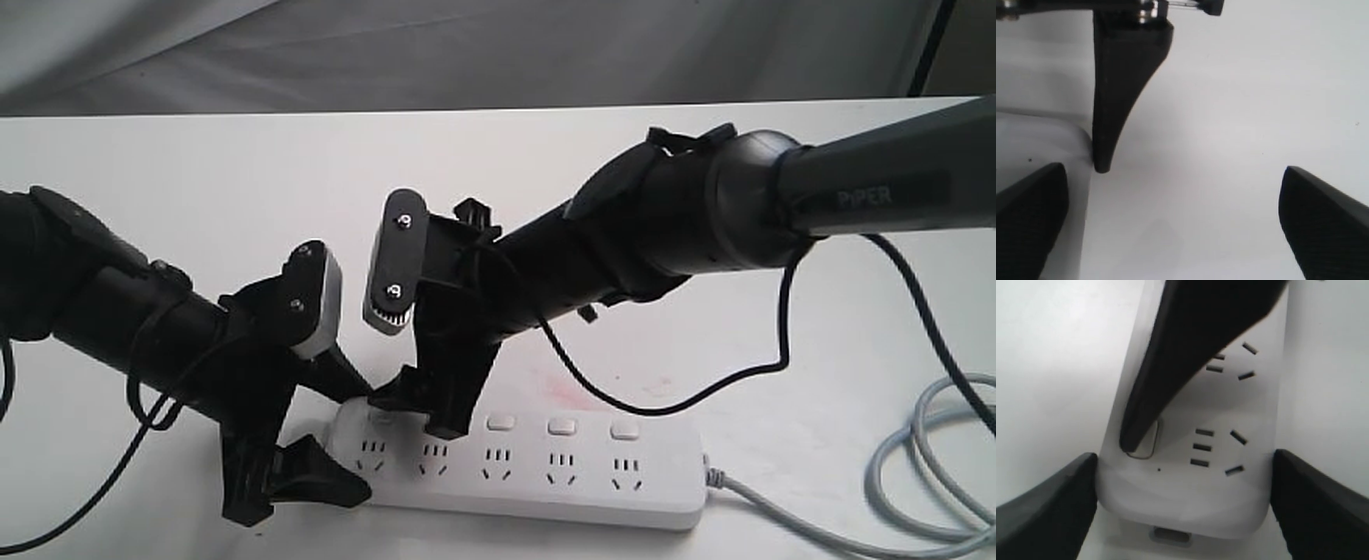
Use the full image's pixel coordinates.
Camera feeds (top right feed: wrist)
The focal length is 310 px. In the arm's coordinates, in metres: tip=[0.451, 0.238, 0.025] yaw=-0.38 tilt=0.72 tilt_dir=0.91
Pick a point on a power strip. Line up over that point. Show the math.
Power strip: at (1027, 149)
Spot straight below the gripper: (1148, 209)
Error right in the image ≈ -0.059 m
Error up in the image ≈ 0.022 m
Image right, in the arm's axes = (cos(yaw), sin(yaw)) = (cos(-0.38), sin(-0.38)) = (0.929, -0.371)
Image up, in the arm's axes = (-sin(yaw), cos(yaw)) = (0.371, 0.929)
Move = error right · image right + error up · image up = -0.059 · (0.929, -0.371) + 0.022 · (0.371, 0.929) = (-0.047, 0.042) m
New position = tip + move = (0.451, 0.238) + (-0.047, 0.042) = (0.404, 0.280) m
Length of the move = √((-0.047)² + 0.042²) = 0.063 m
Lined up before the move (within 0.02 m)? 0.063 ≥ 0.02, so no
